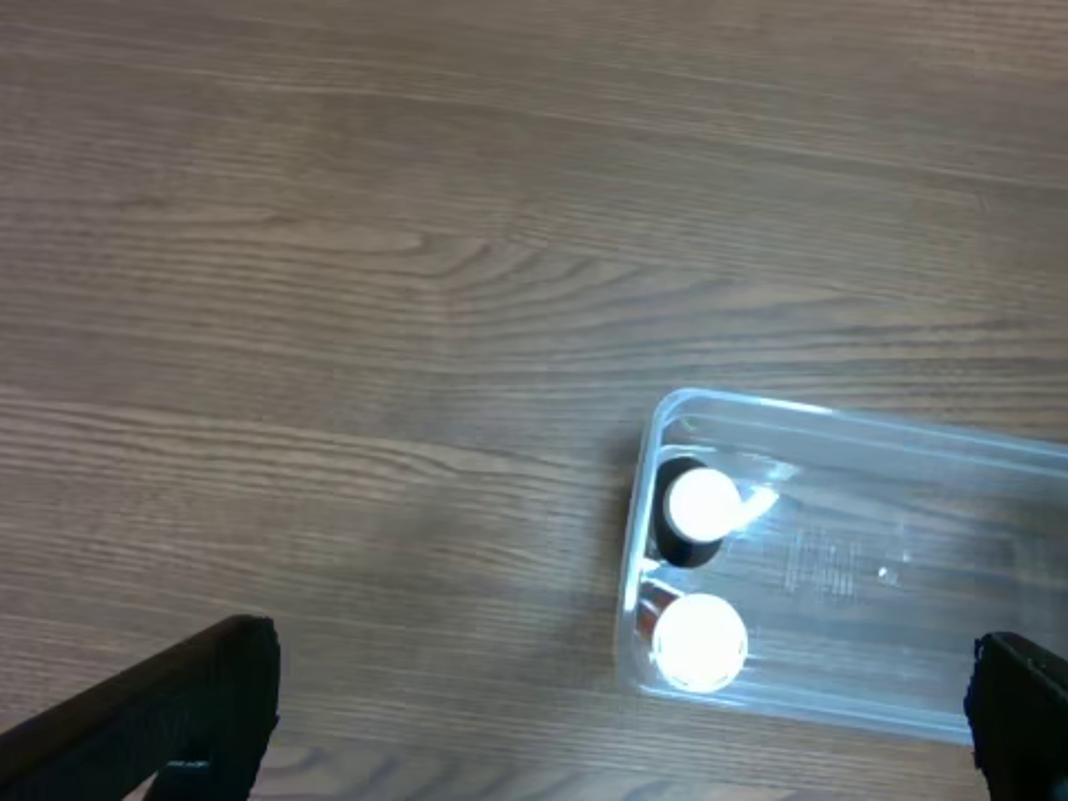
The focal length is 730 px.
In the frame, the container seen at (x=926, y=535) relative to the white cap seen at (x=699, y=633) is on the right.
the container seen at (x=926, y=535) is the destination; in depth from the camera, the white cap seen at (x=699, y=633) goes farther
